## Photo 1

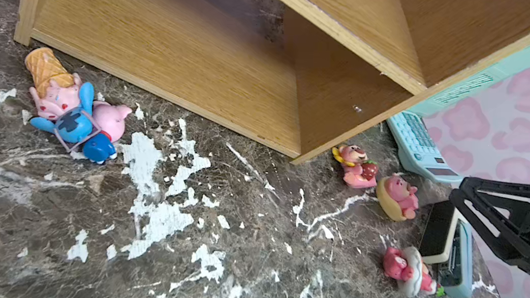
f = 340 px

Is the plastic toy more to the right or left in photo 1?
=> Right.
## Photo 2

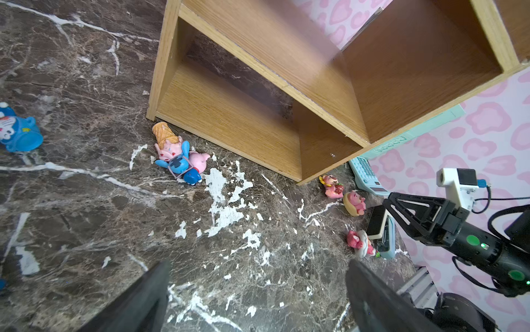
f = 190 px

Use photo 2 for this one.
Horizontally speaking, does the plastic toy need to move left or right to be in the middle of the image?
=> Left.
